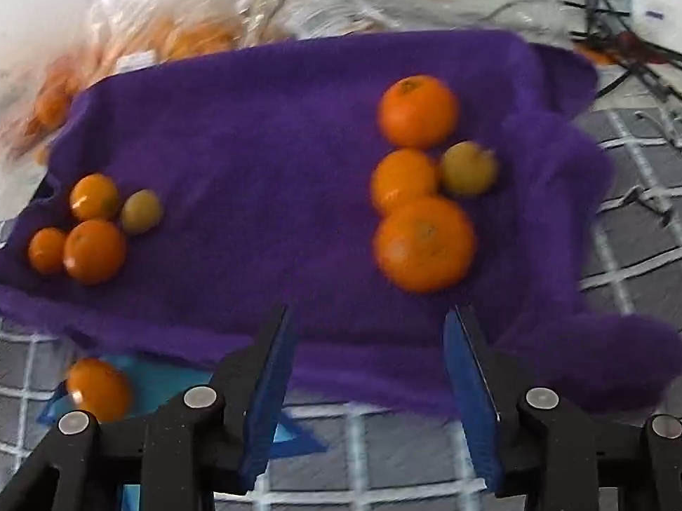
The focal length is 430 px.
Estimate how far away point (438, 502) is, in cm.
13.8
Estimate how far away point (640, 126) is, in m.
0.226
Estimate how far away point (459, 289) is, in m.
0.188
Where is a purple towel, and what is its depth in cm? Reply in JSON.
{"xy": [260, 148], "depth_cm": 26.5}
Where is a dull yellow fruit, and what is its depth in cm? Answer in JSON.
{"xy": [471, 169], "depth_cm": 20.3}
